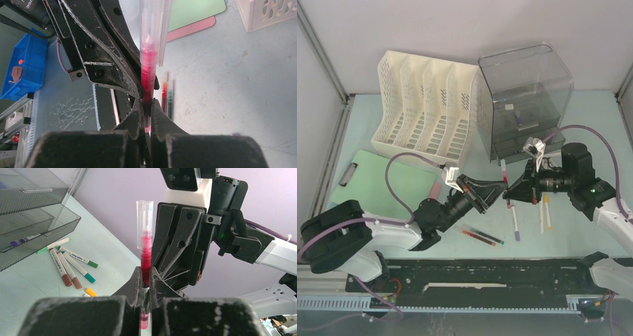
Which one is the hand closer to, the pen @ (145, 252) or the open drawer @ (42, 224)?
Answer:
The pen — that one's closer.
